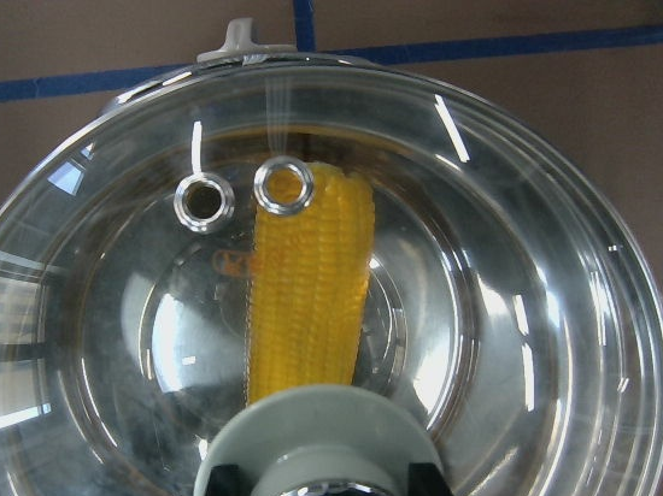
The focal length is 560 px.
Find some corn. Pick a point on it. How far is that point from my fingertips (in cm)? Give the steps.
Where the fingertips would meet: at (323, 494), depth ≈ 16.0 cm
Corn: at (311, 255), depth ≈ 22.0 cm
Ahead = object depth − fingertip depth = 22.0 − 16.0 = 6.0 cm
Right of the fingertips ≈ -0.1 cm
Down from the fingertips ≈ -7.2 cm
Distance = √(ahead² + right² + down²) = √(6.0² + (-0.1)² + (-7.2)²) = 9.4 cm
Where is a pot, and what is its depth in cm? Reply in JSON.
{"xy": [92, 361], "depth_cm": 22.9}
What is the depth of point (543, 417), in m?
0.225
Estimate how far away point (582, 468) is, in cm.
20.7
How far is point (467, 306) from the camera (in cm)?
26.5
